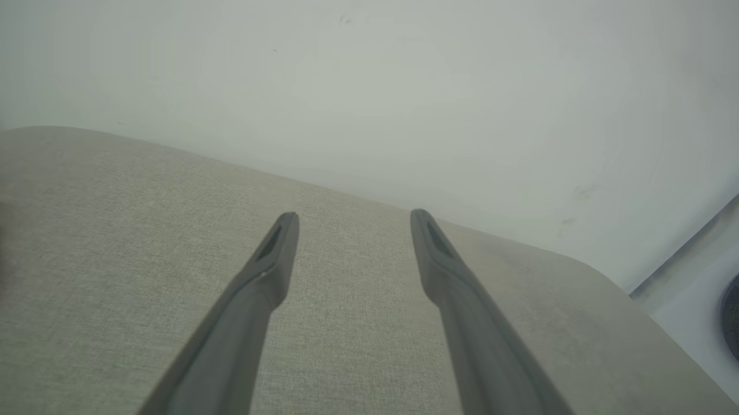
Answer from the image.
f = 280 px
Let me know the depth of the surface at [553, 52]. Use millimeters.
572 mm.
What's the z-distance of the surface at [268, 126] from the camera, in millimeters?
586 mm.
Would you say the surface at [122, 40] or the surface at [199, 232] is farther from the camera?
The surface at [122, 40].
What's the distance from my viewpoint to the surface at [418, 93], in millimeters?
585 mm.
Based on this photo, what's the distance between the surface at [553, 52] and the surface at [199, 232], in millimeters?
713 mm.
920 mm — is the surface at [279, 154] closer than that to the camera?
Yes.
